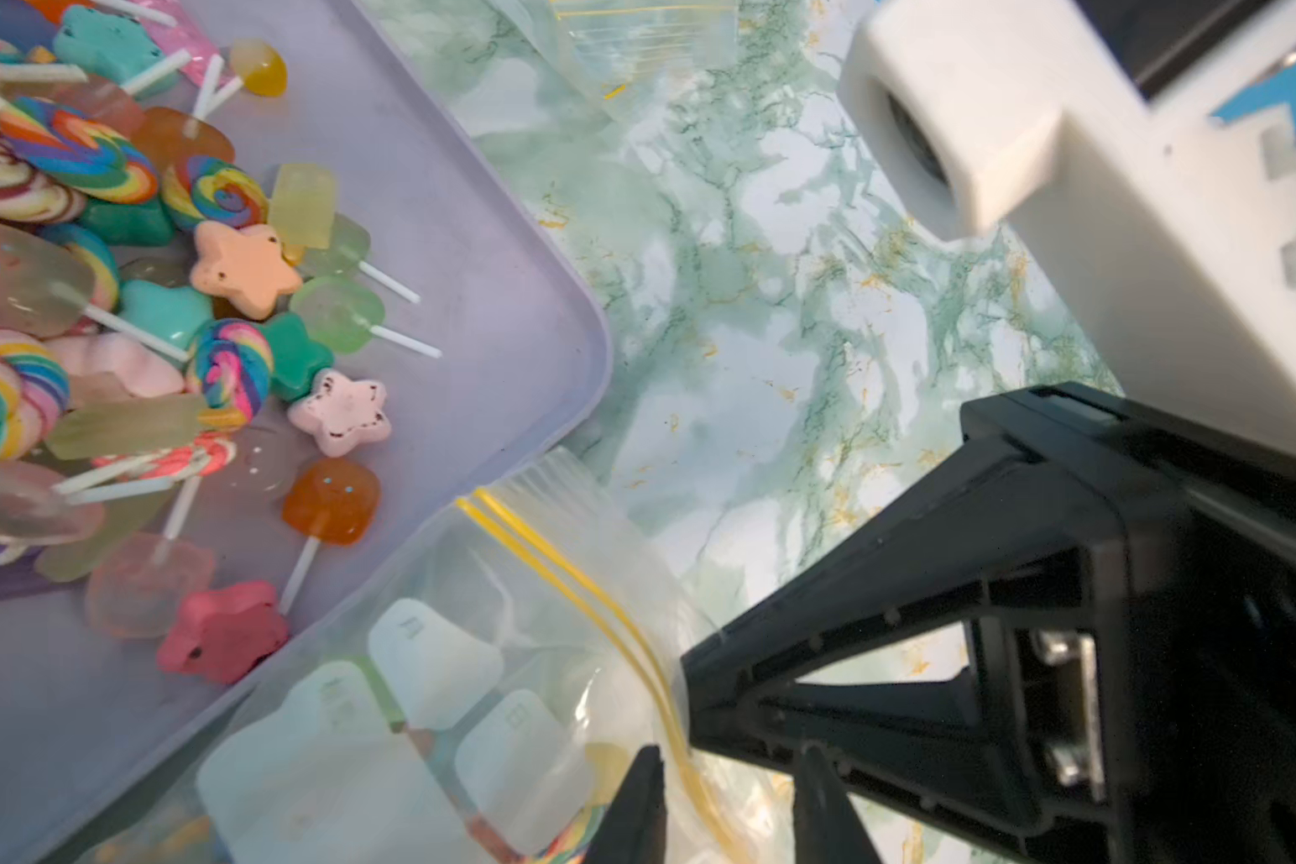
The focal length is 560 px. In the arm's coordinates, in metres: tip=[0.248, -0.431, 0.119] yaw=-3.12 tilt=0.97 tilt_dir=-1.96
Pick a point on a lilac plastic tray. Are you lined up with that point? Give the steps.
Lilac plastic tray: pixel (516, 383)
Where the gripper would land if lowered straight down: (560, 742)
Error right in the image ≈ -0.029 m
Error up in the image ≈ 0.110 m
Image right, in the arm's axes = (cos(yaw), sin(yaw)) = (cos(-3.12), sin(-3.12)) = (-1.000, -0.022)
Image up, in the arm's axes = (-sin(yaw), cos(yaw)) = (0.022, -1.000)
Move = error right · image right + error up · image up = -0.029 · (-1.000, -0.022) + 0.110 · (0.022, -1.000) = (0.031, -0.109) m
New position = tip + move = (0.248, -0.431) + (0.031, -0.109) = (0.279, -0.540) m
Distance to move = √(0.031² + (-0.109)²) = 0.113 m
Lined up (within 0.02 m)? 0.113 ≥ 0.02, so no
